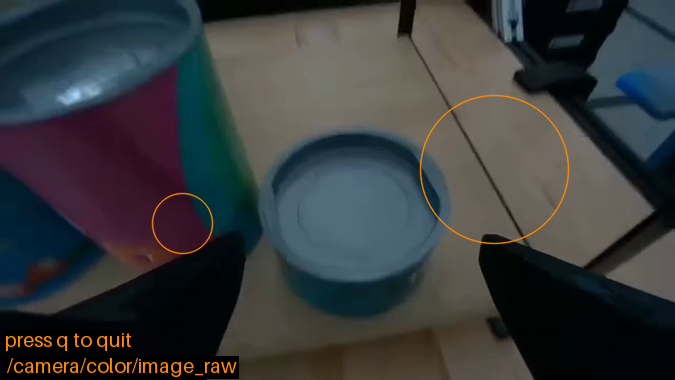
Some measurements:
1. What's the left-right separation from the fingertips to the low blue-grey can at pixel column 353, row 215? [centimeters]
Left: 0.5 cm.
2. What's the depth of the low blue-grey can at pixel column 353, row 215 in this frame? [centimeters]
~12.1 cm.
